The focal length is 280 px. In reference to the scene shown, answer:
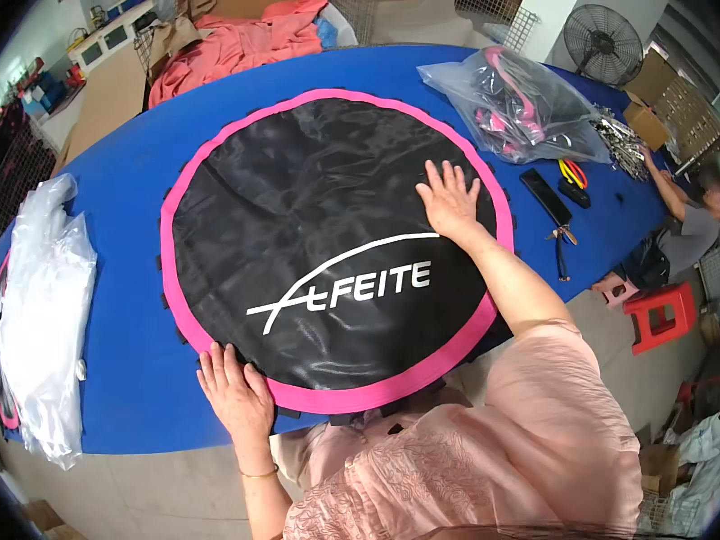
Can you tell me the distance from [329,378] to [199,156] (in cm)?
56.3

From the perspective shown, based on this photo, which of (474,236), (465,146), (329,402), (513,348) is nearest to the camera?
(513,348)

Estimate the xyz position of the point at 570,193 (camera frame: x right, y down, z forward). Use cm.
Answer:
(56.5, -20.6, 56.9)

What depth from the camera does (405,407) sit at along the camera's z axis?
0.441 m

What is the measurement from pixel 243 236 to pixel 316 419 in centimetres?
34.2

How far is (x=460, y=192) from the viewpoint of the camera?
50.7cm

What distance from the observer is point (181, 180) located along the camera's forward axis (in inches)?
19.94

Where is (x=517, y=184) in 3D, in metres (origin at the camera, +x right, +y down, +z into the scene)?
(0.370, -0.202, 0.559)

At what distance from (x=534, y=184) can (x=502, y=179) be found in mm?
227

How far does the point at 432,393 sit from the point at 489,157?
0.574m

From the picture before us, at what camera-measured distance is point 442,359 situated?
413 mm

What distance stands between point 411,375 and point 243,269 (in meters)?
0.334

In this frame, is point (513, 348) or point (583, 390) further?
point (513, 348)

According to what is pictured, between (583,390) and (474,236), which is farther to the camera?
(474,236)

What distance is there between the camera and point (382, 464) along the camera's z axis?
22.8 cm

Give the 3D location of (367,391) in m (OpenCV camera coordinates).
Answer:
(0.011, 0.187, 0.400)

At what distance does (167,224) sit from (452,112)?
0.749 meters

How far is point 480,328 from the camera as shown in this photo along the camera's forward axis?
1.418 ft

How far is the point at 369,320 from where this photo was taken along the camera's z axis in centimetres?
44.3

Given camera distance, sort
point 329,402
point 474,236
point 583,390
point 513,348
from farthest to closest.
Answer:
point 474,236
point 329,402
point 513,348
point 583,390

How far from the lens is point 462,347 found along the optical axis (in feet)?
1.369

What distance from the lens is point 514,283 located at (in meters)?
0.358
